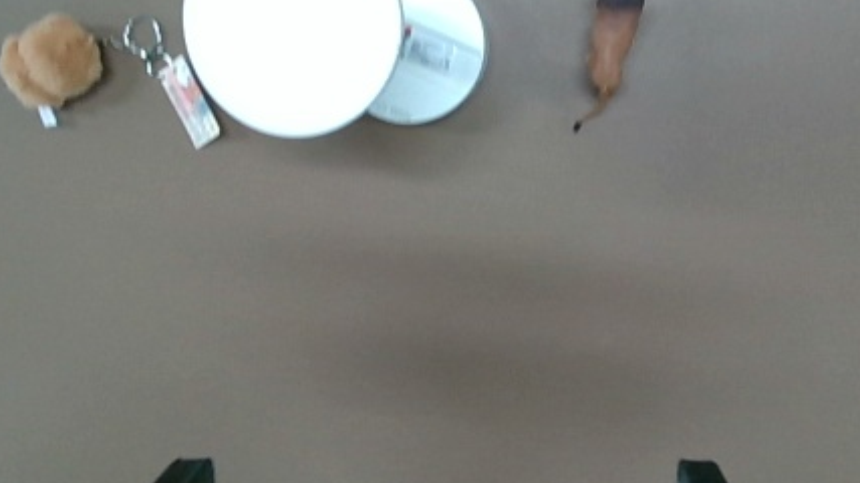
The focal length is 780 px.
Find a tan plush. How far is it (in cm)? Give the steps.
Position in the image: (51, 63)
Endpoints: (8, 85), (93, 38)
Span in pixels = sqrt((93 - 8)**2 + (85 - 38)**2) = 97 px
Actual span ~ 7.5 cm
Distance from the camera = focal length * actual span / span in pixels = 780 * 7.5 / 97 = 60.3 cm
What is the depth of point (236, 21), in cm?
40.4
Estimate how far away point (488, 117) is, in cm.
62.3
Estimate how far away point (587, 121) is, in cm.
61.8
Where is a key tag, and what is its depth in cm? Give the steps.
Position in the image: (176, 75)
Endpoints: (127, 24), (218, 135)
Span in pixels = sqrt((218 - 127)**2 + (135 - 24)**2) = 144 px
Actual span ~ 11.6 cm
Distance from the camera = focal length * actual span / span in pixels = 780 * 11.6 / 144 = 62.8 cm
